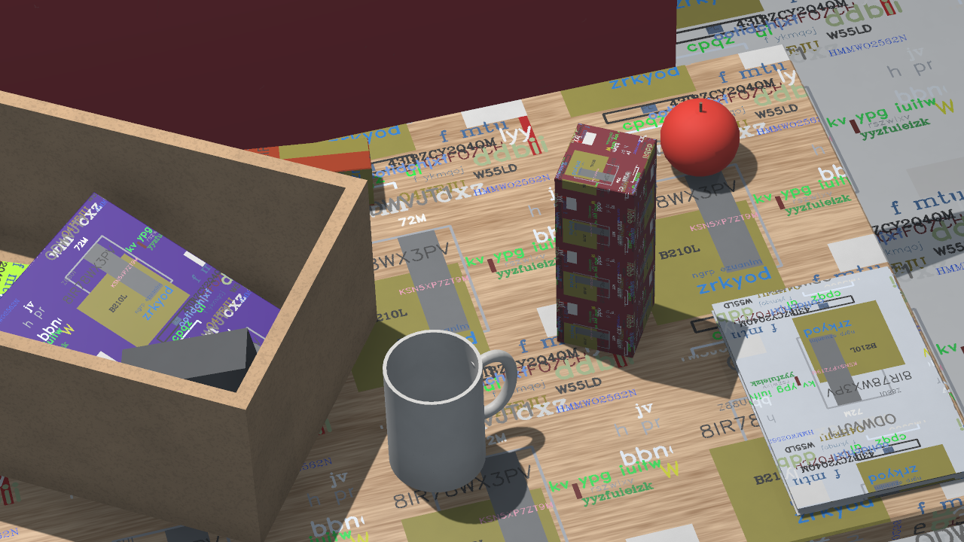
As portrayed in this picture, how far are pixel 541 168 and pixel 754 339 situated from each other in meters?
0.278

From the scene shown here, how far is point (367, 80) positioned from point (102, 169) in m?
0.675

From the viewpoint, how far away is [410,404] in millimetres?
2824

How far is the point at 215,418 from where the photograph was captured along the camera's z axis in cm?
276.2

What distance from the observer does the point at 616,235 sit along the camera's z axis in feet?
9.471

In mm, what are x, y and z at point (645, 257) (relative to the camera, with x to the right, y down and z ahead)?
(135, -12, 2947)

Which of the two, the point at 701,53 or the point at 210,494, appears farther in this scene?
the point at 701,53

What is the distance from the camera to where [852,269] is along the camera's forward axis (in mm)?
3055

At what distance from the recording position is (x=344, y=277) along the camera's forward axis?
290.8cm

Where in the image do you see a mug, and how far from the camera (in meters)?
[439, 408], 2.822 meters

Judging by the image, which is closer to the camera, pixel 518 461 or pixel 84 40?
pixel 518 461

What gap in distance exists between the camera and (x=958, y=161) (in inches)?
168.71

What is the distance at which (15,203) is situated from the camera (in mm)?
3067

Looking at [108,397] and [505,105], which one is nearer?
[108,397]

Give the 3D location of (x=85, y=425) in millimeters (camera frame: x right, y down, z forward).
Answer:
(-315, 123, 2830)

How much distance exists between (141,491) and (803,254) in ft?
2.026

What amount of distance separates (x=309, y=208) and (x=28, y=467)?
313 millimetres

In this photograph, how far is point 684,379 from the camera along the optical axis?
9.758 ft
